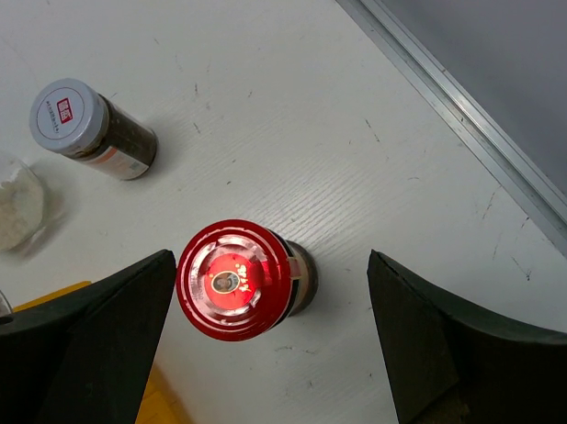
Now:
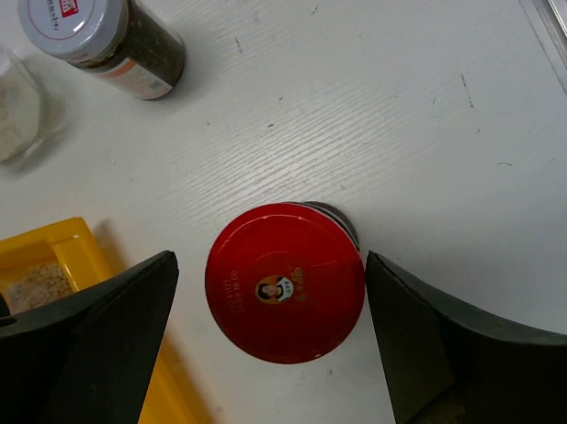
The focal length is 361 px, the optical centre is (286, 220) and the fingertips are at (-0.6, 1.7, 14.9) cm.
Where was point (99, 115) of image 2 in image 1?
[92, 198]
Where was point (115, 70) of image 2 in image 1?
[101, 156]
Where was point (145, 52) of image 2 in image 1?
[124, 141]
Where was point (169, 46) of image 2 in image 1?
[143, 135]
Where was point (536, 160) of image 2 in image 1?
[435, 171]
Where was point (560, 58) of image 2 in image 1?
[435, 97]
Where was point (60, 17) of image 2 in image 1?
[59, 124]
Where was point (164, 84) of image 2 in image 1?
[142, 165]
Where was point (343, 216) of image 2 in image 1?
[296, 244]
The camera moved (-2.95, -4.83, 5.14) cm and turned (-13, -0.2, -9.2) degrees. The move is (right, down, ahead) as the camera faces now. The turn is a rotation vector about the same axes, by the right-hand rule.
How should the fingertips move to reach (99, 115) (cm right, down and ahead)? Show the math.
In image 1: (92, 198)
Lens distortion: small
Without the rotation = (92, 198) rotated by (13, 0.2, 9.2) degrees = (97, 81)
Shift in y = 81 - 115 = -34 px
Pixels from centre = 81 - 220 = -139 px
Depth = (focal length * move down - pixels from centre * move ahead) / shift = (361 * (-4.83) - (-139) * 5.14) / (-34) = (-1743.63 - (-714.46)) / (-34) = -1029.17 / (-34) = 30.3 cm
Right of the camera = (x - centre x) * depth / focal length = (99 - 286) * 30.3 / 361 = -15.7 cm
Down from the camera = (y - centre y) * depth / focal length = (115 - 220) * 30.3 / 361 = -8.8 cm
From the fingertips = (right, down, depth) - fingertips = (-15.7, -8.8, 30.3) - (-0.6, 1.7, 14.9) = (-15.1, -10.5, 15.4) cm
Between the fingers? no
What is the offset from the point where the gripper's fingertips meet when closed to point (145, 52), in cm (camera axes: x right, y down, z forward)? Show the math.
In image 1: (124, 141)
Lens distortion: small
Without the rotation = (124, 141) rotated by (13, 0.2, 9.2) degrees = (134, 21)
Shift in y = 21 - 52 = -31 px
Pixels from centre = 21 - 220 = -199 px
Depth = (focal length * move down - pixels from centre * move ahead) / shift = (361 * (-4.83) - (-199) * 5.14) / (-31) = (-1743.63 - (-1022.86)) / (-31) = -720.77 / (-31) = 23.3 cm
Right of the camera = (x - centre x) * depth / focal length = (145 - 286) * 23.3 / 361 = -9.1 cm
Down from the camera = (y - centre y) * depth / focal length = (52 - 220) * 23.3 / 361 = -10.8 cm
From the fingertips = (right, down, depth) - fingertips = (-9.1, -10.8, 23.3) - (-0.6, 1.7, 14.9) = (-8.5, -12.5, 8.4) cm
Between the fingers? no
